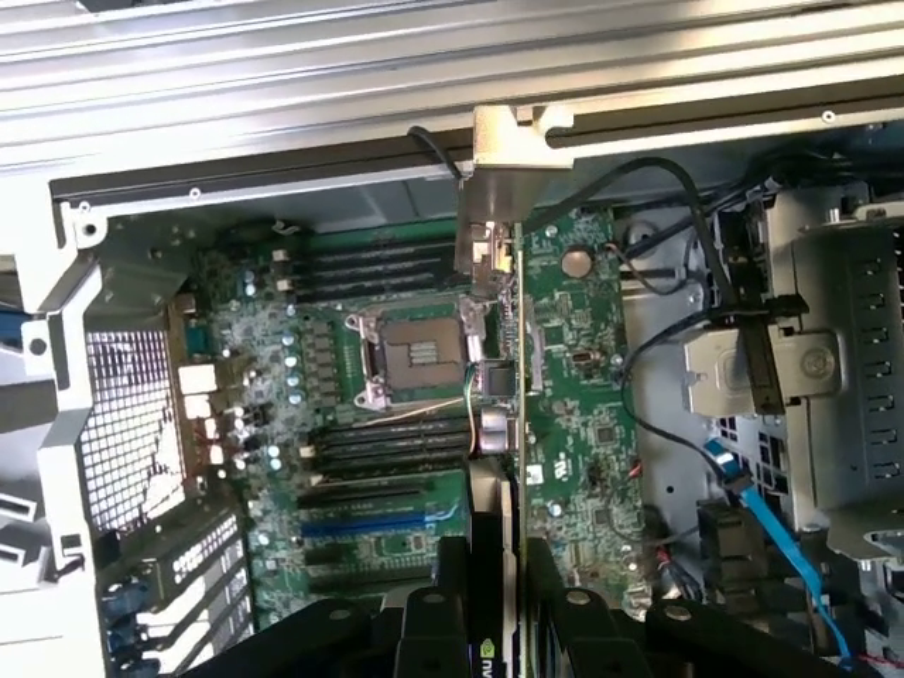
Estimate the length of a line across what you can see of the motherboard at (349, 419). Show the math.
Real span ≈ 29.4 cm
Edges: (196, 429), (619, 404)
Span in the image = √((619 - 196)² + (429 - 404)²) = 424 px
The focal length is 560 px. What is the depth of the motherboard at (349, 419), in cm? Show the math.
Distance = focal length · real span / span in the image = 560 · 29.4 / 424 = 38.8 cm
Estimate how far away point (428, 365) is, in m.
0.389
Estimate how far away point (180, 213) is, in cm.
29.0
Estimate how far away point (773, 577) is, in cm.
31.5
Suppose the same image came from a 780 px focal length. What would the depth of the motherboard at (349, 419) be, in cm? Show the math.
Distance = focal length · real span / span in the image = 780 · 29.4 / 424 = 54.1 cm
